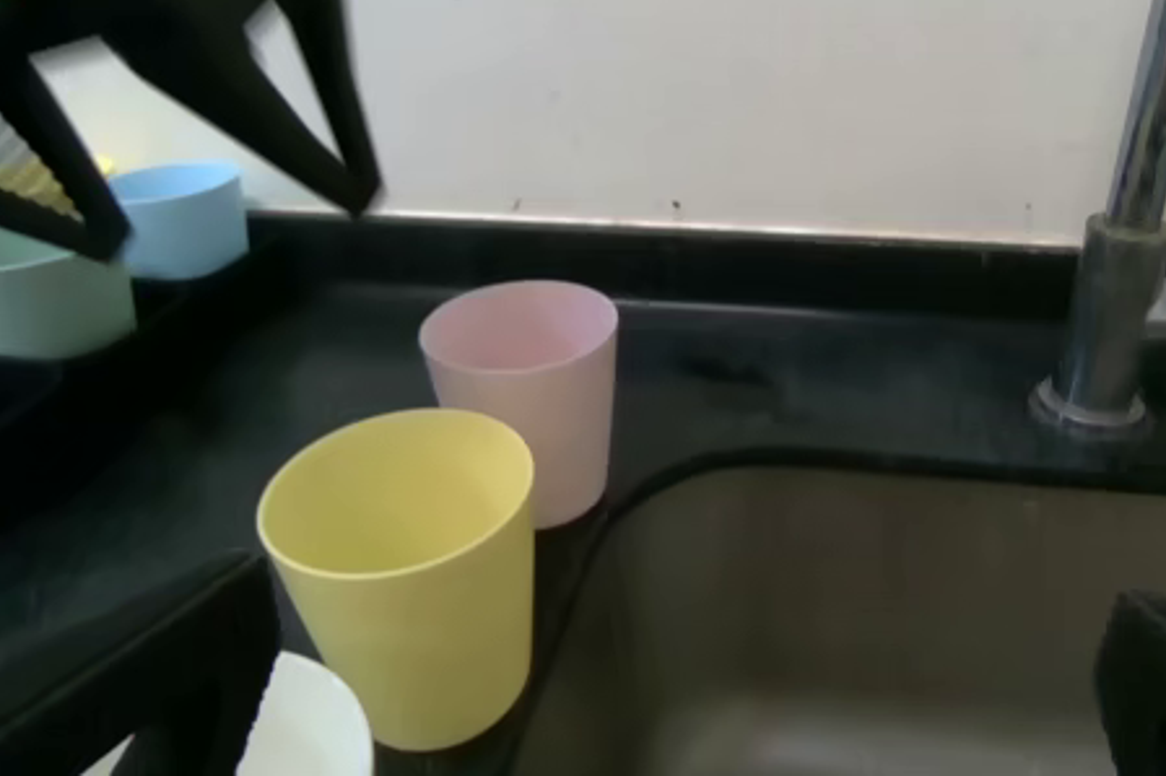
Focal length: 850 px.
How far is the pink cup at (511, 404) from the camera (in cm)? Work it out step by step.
Physical size: about 6.7 cm
Opposite edges: (440, 404), (614, 404)
Size in pixels = 614 - 440 = 174 px
Distance from the camera = focal length * physical size / size in pixels = 850 * 6.7 / 174 = 32.7 cm
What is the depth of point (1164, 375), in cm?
45.1
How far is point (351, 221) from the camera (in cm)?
54.4
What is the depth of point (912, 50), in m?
0.46
